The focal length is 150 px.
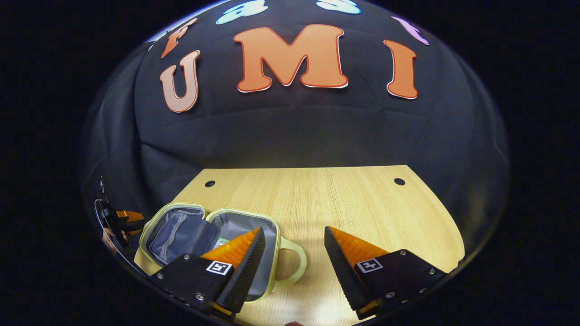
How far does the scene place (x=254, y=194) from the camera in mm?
517

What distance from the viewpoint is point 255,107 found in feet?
1.471

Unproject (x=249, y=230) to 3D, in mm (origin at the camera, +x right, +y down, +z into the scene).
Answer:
(-121, 202, 367)

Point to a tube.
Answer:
(220,242)

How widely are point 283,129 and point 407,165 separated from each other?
2.104 ft

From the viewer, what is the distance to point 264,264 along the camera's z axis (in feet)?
0.820

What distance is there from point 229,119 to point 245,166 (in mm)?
264

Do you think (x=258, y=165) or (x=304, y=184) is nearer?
(x=304, y=184)

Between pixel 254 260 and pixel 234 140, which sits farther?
pixel 234 140

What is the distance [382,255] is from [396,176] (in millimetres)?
622

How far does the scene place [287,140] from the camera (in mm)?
543

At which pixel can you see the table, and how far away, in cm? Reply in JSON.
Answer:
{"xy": [344, 199], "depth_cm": 46.4}

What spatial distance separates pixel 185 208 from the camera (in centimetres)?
37.0

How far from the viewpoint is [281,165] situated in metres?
0.637

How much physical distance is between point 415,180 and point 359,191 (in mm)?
324

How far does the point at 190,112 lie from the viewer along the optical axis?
0.449 meters

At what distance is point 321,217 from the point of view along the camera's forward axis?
408 millimetres

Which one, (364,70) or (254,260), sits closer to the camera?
(254,260)

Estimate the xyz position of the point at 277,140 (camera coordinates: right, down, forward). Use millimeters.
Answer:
(-59, -116, 543)
